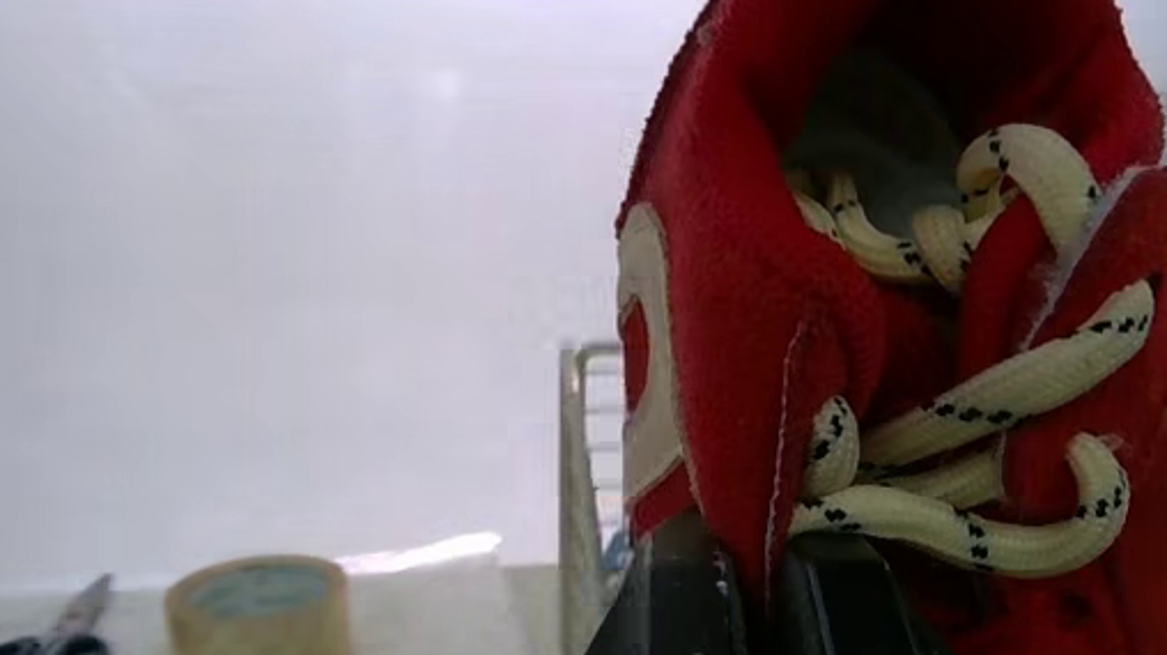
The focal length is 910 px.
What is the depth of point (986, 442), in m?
0.091
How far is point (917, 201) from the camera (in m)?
0.109
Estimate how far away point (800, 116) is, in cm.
10.2
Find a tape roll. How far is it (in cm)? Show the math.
Position in the image: (260, 619)
Endpoints: (168, 634), (348, 618)
Span in pixels = sqrt((348 - 168)**2 + (634 - 618)**2) = 181 px
Physical span ~ 10.0 cm
Distance = focal length * physical span / span in pixels = 910 * 10.0 / 181 = 50.3 cm
